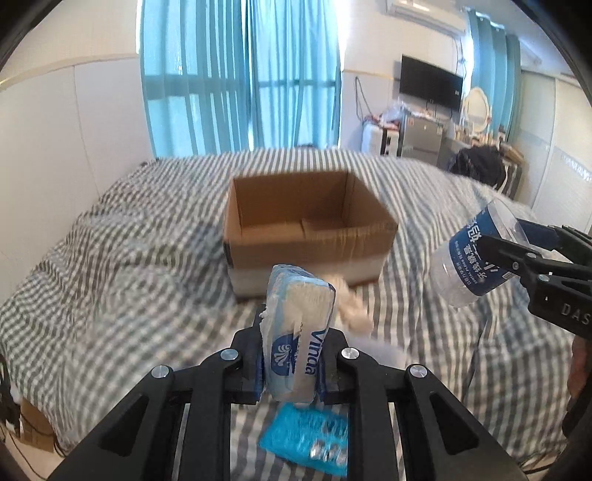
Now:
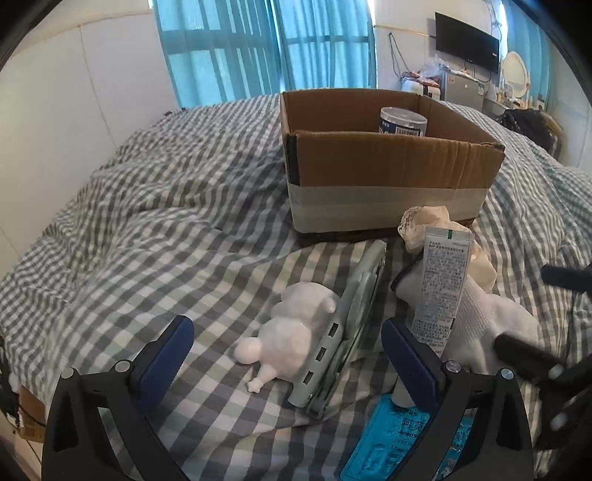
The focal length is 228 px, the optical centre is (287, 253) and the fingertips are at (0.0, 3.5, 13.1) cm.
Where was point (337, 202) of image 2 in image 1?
[257, 279]
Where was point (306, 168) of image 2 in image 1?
[237, 260]
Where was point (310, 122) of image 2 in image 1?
[253, 203]
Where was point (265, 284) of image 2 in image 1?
[215, 329]
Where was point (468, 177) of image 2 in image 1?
[359, 253]
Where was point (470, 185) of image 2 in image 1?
[364, 257]
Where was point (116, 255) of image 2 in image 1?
[116, 304]
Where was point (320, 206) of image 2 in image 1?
[249, 280]
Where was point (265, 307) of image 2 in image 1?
[214, 343]
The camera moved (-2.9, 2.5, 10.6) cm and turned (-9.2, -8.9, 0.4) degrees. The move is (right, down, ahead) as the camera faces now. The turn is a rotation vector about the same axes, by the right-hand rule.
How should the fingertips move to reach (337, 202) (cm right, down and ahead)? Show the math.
In image 1: (257, 279)
Lens distortion: small
With the camera's turn undone = (257, 279) rotated by (9.2, 8.9, -0.4) degrees = (293, 242)
Shift in x = 293 - 337 = -44 px
Pixels from centre = 293 - 287 = 6 px
Depth = (focal length * move right - pixels from centre * move ahead) / shift = (228 * (-2.9) - 6 * 10.6) / (-44) = (-661.2 - 63.6) / (-44) = -724.8 / (-44) = 16.5 cm
Right of the camera = (x - centre x) * depth / focal length = (337 - 287) * 16.5 / 228 = 3.6 cm
Down from the camera = (y - centre y) * depth / focal length = (202 - 253) * 16.5 / 228 = -3.7 cm
From the fingertips = (right, down, depth) - fingertips = (3.6, -3.7, 16.5) - (0.0, 3.5, 13.1) = (3.6, -7.2, 3.4) cm
Between the fingers? no
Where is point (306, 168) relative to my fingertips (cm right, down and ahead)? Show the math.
In image 1: (237, 260)
Lens distortion: small
With the camera's turn undone = (237, 260) rotated by (9.2, 8.9, -0.4) degrees = (273, 224)
Shift in y = 224 - 168 = 56 px
Pixels from centre = 224 - 253 = -29 px
Depth = (focal length * move down - pixels from centre * move ahead) / shift = (228 * 2.5 - (-29) * 10.6) / 56 = (570 - (-307.4)) / 56 = 877.4 / 56 = 15.7 cm
Right of the camera ≈ 1.4 cm
Down from the camera ≈ -6.1 cm
From the fingertips = (right, down, depth) - fingertips = (1.4, -6.1, 15.7) - (0.0, 3.5, 13.1) = (1.4, -9.6, 2.6) cm
Between the fingers? no
